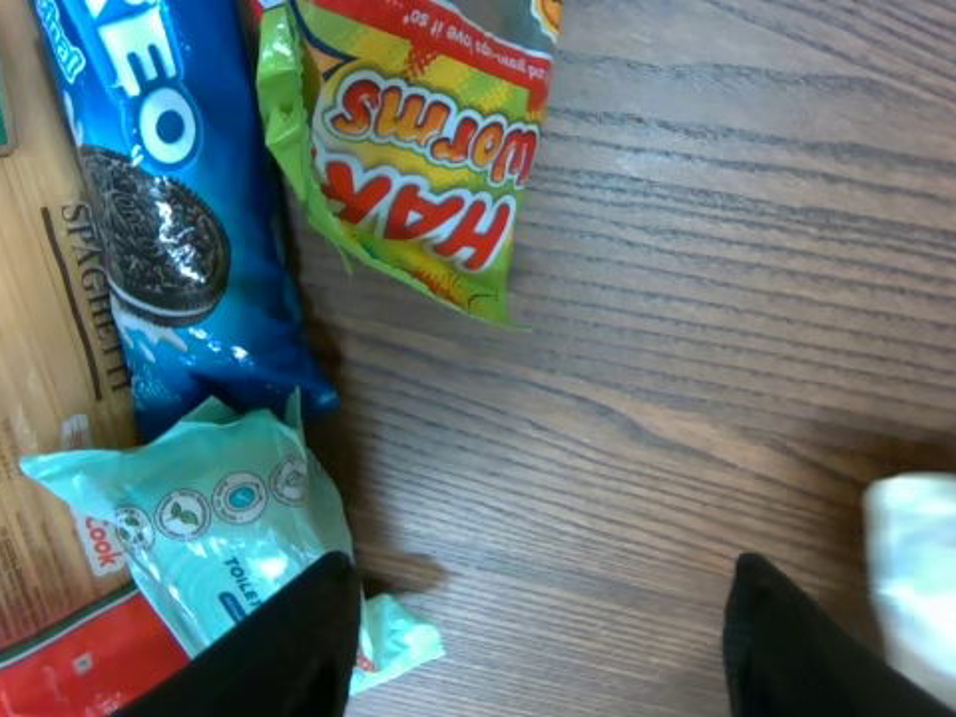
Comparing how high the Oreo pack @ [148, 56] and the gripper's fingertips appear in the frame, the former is higher.
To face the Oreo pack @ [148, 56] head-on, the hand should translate 9 centimetres left and 7 centimetres up.
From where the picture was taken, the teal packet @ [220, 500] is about 17 centimetres away.
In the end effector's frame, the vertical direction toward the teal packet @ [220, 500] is down.
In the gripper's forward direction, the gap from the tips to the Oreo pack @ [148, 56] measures 10 centimetres.
